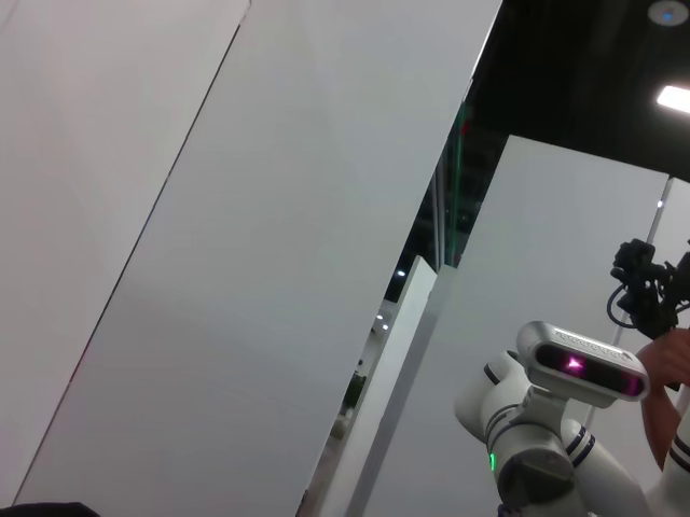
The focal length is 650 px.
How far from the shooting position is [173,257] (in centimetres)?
100.8

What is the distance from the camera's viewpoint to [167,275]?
1.00 metres

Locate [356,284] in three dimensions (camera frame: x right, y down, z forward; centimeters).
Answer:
(2.8, 3.6, 99.2)

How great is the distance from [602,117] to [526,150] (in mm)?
2877

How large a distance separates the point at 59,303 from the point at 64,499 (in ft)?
0.95

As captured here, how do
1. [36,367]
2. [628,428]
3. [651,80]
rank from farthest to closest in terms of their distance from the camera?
[651,80]
[628,428]
[36,367]

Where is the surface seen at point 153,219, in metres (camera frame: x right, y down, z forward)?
(-0.284, -0.065, 1.015)

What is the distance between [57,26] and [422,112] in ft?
1.75

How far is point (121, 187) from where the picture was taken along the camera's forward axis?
0.94 m

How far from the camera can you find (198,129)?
3.403 feet

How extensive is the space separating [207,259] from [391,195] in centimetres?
30.0

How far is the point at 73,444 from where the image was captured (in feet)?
3.18

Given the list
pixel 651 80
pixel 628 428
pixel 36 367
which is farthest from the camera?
pixel 651 80

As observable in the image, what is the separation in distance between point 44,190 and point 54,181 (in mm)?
17

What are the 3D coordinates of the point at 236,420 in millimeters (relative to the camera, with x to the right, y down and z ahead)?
(-149, 234, 967)

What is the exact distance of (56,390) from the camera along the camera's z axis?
0.96m

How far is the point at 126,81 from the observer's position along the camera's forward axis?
2.904 ft

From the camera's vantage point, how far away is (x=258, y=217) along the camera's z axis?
1.02 metres

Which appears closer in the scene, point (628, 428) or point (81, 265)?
point (81, 265)

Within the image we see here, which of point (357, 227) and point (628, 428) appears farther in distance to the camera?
point (628, 428)

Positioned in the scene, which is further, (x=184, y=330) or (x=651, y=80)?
(x=651, y=80)

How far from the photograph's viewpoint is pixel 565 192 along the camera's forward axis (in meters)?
1.55

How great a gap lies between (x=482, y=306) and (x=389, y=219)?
1.921 ft
